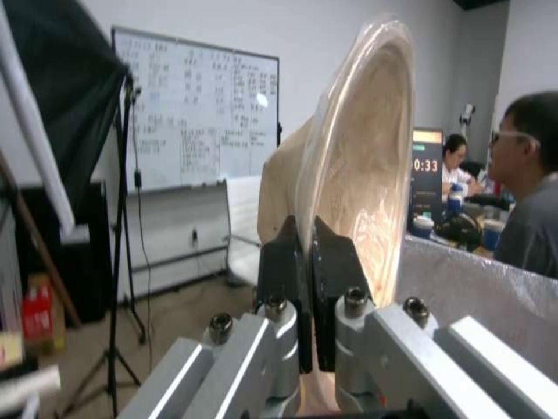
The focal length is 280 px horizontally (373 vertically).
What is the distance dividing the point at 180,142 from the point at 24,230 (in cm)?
114.0

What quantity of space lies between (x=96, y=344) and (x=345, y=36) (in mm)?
3342

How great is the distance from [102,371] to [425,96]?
456.9 cm

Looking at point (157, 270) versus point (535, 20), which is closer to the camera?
point (157, 270)

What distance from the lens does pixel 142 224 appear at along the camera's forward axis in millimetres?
2398

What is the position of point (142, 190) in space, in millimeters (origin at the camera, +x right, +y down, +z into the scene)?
(-1056, -129, 2170)

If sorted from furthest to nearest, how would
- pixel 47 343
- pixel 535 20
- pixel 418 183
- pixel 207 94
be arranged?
pixel 535 20, pixel 207 94, pixel 47 343, pixel 418 183

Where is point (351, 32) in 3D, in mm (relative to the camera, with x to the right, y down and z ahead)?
(864, -1602, 3341)

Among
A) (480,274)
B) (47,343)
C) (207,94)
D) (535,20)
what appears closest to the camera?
(480,274)

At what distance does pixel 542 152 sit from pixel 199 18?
2338mm

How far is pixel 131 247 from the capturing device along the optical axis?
7.753ft

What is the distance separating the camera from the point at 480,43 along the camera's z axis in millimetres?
4387

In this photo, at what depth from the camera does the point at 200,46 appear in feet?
7.505

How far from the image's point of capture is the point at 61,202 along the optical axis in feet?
2.721

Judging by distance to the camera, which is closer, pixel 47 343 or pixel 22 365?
pixel 22 365

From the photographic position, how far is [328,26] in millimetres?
3131

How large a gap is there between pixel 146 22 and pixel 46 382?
1.960 m

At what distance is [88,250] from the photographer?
7.041 feet

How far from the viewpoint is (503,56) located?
4.170m

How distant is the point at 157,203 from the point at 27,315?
1.031 metres

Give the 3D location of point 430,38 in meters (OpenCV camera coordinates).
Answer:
(2.184, -1.868, 4.009)

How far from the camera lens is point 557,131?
80.2 cm

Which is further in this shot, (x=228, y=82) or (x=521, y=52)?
(x=521, y=52)
